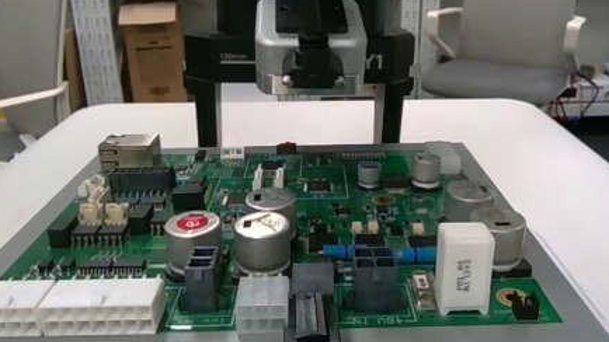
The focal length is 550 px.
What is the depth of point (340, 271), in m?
0.18
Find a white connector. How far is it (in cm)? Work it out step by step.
Location: (118, 307)
Endpoints: (38, 309), (164, 305)
Size in pixels = sqrt((164 - 38)**2 + (309 - 305)**2) = 126 px
Actual size ~ 3.4 cm
Depth = focal length * actual size / size in pixels = 550 * 3.4 / 126 = 14.8 cm
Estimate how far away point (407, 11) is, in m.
2.45
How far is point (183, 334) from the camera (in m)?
0.15
